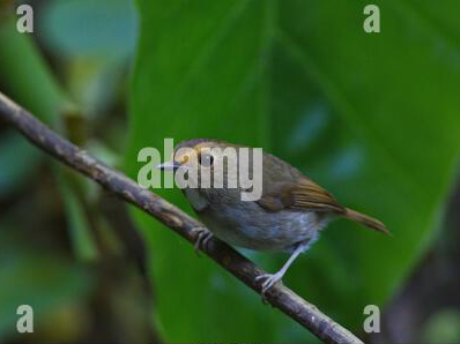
What size is the small brown bird at [262, 215] along its longest edge, in metres? -> 0.108
At what distance from the camera does the small brown bird at [262, 215] appear, in metres? -> 0.589
